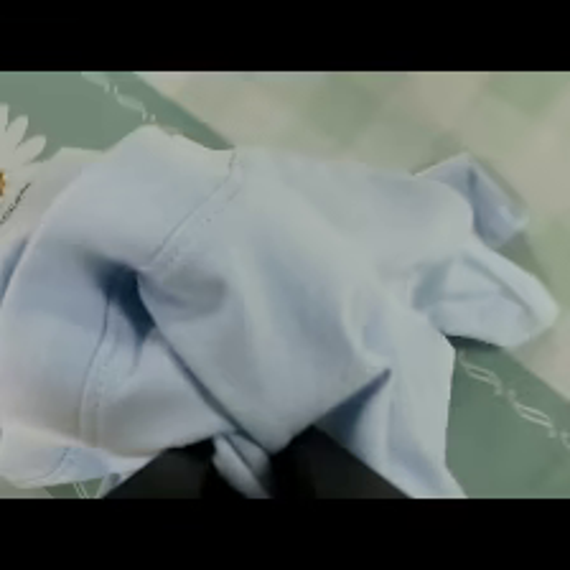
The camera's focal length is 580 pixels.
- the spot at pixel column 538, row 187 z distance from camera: 34.2 centimetres
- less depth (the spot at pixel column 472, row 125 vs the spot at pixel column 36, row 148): the spot at pixel column 472, row 125
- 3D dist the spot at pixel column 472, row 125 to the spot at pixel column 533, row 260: 9.0 centimetres
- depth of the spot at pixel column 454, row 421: 34.1 centimetres
